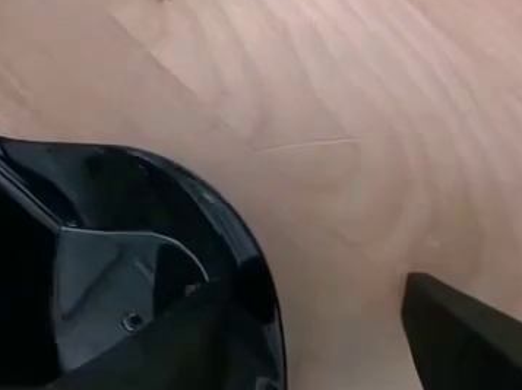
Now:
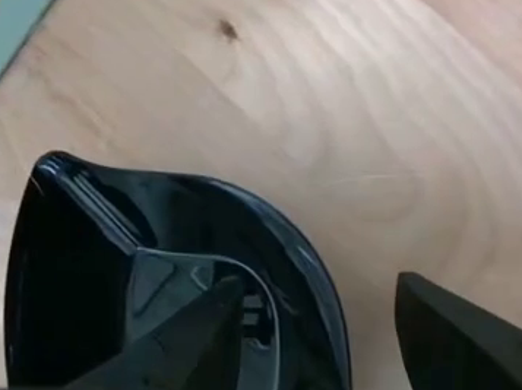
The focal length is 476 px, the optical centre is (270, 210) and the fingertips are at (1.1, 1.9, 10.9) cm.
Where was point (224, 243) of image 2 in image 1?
[153, 219]
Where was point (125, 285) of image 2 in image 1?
[50, 269]
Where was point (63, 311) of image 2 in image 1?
out of view
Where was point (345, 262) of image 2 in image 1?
[277, 231]
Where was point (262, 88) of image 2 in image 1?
[195, 50]
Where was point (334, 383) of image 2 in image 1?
[263, 360]
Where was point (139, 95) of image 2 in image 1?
[64, 60]
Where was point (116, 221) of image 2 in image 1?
[35, 199]
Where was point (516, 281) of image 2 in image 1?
[457, 247]
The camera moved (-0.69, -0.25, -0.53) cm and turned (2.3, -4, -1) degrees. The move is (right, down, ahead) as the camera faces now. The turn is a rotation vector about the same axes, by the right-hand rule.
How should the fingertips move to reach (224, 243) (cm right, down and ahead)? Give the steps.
Same point in image 1: (153, 219)
Lens distortion: small
Without the rotation = (153, 219) rotated by (-2.3, 4, 1) degrees = (187, 236)
Parallax in x = 187 − 224 = -37 px
Pixels from centre = 187 − 270 = -83 px
Depth = (focal length × move right − pixels from centre × move ahead) / parallax = (476 × (-0.69) − (-83) × (-0.53)) / (-37) = (-328.44 − 43.99) / (-37) = -372.43 / (-37) = 10.1 cm
Right of the camera = (x − centre x) × depth / focal length = (224 − 270) × 10.1 / 476 = -1.0 cm
Down from the camera = (y − centre y) × depth / focal length = (243 − 210) × 10.1 / 476 = 0.7 cm
From the fingertips = (right, down, depth) − fingertips = (-1.0, 0.7, 10.1) − (1.1, 1.9, 10.9) = (-2.1, -1.2, -0.8) cm
If I closed now, would that point be between the fingertips? maybe
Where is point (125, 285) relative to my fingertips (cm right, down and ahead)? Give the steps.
Same point in image 1: (50, 269)
Lens distortion: small
Without the rotation = (50, 269) rotated by (-2.3, 4, 1) degrees = (87, 283)
Parallax in x = 87 − 125 = -38 px
Pixels from centre = 87 − 270 = -183 px
Depth = (focal length × move right − pixels from centre × move ahead) / parallax = (476 × (-0.69) − (-183) × (-0.53)) / (-38) = (-328.44 − 96.99) / (-38) = -425.43 / (-38) = 11.2 cm
Right of the camera = (x − centre x) × depth / focal length = (125 − 270) × 11.2 / 476 = -3.4 cm
Down from the camera = (y − centre y) × depth / focal length = (285 − 210) × 11.2 / 476 = 1.8 cm
From the fingertips = (right, down, depth) − fingertips = (-3.4, 1.8, 11.2) − (1.1, 1.9, 10.9) = (-4.5, -0.1, 0.3) cm
If I closed now, would that point be between the fingertips? maybe
